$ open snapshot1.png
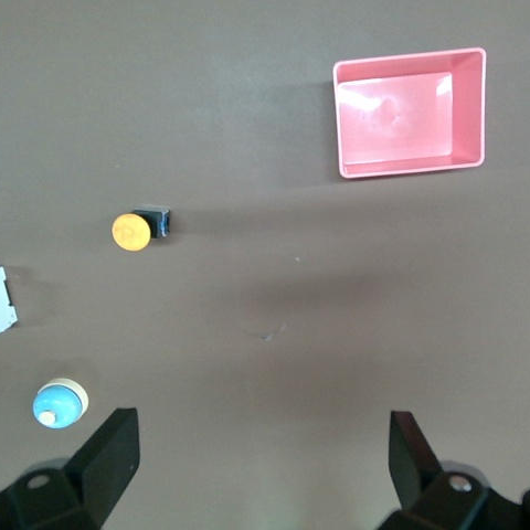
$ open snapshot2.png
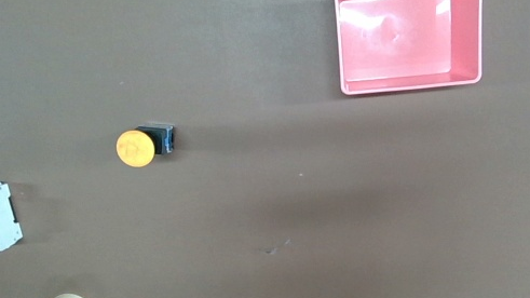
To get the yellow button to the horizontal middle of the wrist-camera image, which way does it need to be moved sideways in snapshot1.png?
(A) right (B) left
A
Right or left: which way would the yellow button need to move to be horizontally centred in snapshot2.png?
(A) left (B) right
B
